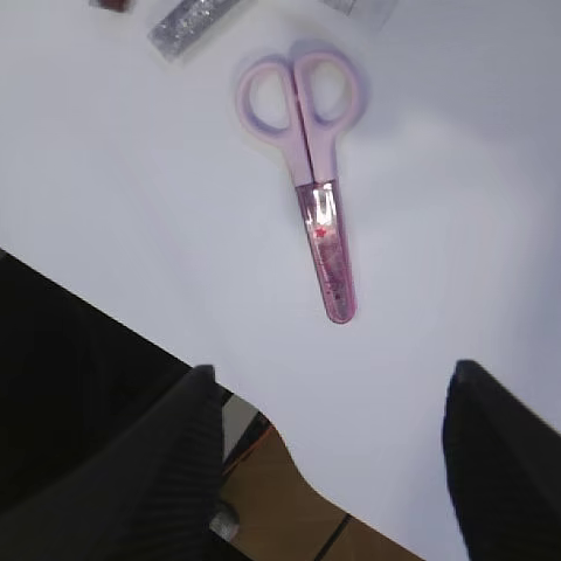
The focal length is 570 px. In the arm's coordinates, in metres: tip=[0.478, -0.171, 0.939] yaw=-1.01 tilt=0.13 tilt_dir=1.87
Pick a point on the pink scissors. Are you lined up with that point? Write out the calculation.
Pink scissors: pixel (310, 175)
Where the gripper would land: (364, 190)
Gap right in the image ≈ -0.024 m
Gap up in the image ≈ 0.007 m
Image right, in the arm's axes = (cos(yaw), sin(yaw)) = (cos(-1.01), sin(-1.01)) = (0.532, -0.847)
Image up, in the arm's axes = (-sin(yaw), cos(yaw)) = (0.847, 0.532)
Move = gap right × image right + gap up × image up = -0.024 × (0.532, -0.847) + 0.007 × (0.847, 0.532) = (-0.007, 0.024) m
Target = tip + move = (0.478, -0.171) + (-0.007, 0.024) = (0.471, -0.147) m
Distance to move = √((-0.007)² + 0.024²) = 0.025 m
Lined up (within 0.02 m)? 0.025 ≥ 0.02, so no
